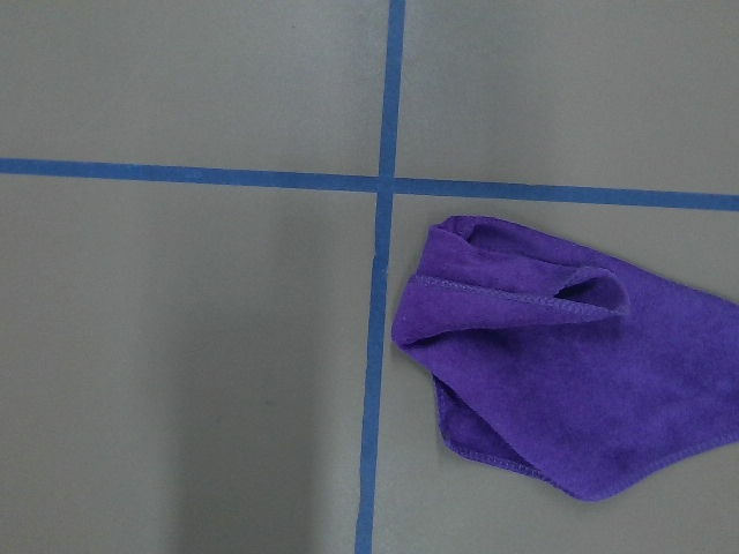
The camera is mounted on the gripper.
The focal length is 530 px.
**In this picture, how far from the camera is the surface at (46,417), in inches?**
about 13.1 inches

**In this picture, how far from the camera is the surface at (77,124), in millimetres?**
about 339 millimetres

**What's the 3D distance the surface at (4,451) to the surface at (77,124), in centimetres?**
about 21.1 centimetres

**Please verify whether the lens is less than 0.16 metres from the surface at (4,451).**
nope

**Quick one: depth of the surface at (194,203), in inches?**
about 13.2 inches

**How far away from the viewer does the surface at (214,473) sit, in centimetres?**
about 32.9 centimetres

